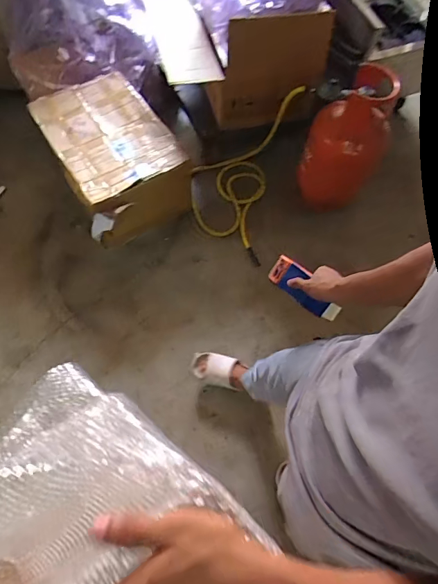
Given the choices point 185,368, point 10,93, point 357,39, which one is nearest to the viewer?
point 185,368

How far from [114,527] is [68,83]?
5.907 ft

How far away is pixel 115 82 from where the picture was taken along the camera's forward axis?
66.56 inches

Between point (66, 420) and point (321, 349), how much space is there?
0.44m

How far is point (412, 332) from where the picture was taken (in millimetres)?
359

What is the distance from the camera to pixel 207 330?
1.55 m

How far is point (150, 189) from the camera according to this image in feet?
5.89

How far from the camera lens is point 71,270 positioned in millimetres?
1597

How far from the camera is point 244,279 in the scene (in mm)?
1661

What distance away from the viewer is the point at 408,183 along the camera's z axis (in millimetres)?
1652

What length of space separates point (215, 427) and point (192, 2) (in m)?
1.69

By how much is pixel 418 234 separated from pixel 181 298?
3.352 feet

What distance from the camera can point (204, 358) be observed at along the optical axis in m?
1.42

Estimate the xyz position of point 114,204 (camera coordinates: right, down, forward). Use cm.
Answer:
(-38.1, -31.8, 148.6)

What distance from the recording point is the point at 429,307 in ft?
1.12

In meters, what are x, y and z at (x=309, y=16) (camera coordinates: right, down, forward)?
(0.333, -1.011, 1.495)

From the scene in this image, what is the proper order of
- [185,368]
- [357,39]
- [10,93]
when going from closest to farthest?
1. [185,368]
2. [357,39]
3. [10,93]

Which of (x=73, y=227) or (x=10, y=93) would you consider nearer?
(x=73, y=227)

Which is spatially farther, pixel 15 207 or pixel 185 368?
pixel 15 207

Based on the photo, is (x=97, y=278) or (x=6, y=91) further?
(x=6, y=91)

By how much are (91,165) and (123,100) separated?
0.35m

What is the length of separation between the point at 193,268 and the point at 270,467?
797mm

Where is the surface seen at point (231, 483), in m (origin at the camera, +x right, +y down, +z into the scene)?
(0.042, 0.619, 1.319)
